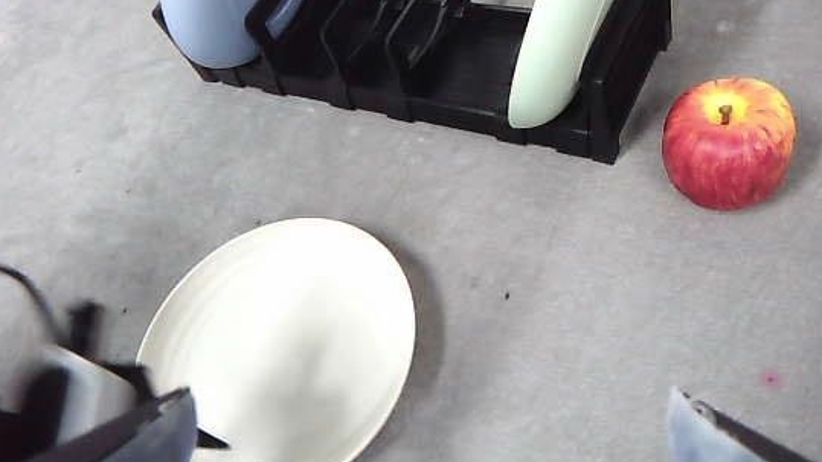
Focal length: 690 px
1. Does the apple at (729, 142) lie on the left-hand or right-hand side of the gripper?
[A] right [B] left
A
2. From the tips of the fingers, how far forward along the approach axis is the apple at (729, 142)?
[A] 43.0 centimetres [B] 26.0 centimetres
B
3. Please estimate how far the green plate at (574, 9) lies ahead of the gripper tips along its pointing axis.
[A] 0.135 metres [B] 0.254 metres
B
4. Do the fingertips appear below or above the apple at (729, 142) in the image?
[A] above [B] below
B
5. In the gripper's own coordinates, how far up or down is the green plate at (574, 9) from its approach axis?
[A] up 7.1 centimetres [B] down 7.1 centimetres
A
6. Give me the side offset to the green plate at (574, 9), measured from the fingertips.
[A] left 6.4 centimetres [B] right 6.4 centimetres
B
